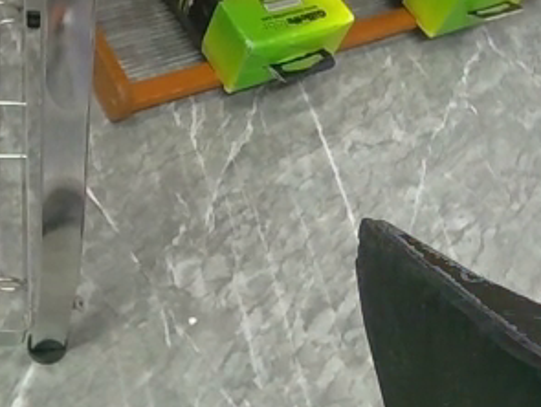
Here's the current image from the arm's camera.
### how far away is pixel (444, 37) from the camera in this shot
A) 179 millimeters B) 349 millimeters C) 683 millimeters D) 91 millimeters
C

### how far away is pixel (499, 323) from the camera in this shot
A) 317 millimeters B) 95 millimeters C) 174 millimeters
B

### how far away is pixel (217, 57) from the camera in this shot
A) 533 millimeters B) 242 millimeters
A

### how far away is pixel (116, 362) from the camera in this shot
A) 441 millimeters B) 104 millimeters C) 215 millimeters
A

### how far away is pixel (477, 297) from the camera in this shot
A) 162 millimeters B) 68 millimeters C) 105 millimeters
C

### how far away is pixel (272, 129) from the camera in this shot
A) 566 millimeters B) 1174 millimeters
A

